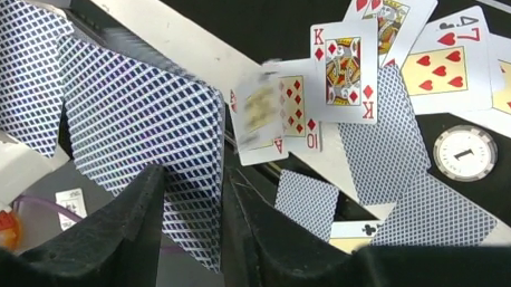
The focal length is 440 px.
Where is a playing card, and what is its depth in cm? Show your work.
Pixel: (401, 8)
Opposite edges: (350, 1), (417, 34)
Size in pixels = sqrt((417 - 350)^2 + (34 - 1)^2) = 75 px
Physical size ≈ 6.2 cm
Distance = focal length * physical size / size in pixels = 440 * 6.2 / 75 = 36.4 cm
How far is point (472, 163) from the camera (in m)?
0.307
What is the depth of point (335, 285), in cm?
3.9
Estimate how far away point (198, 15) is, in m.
0.504
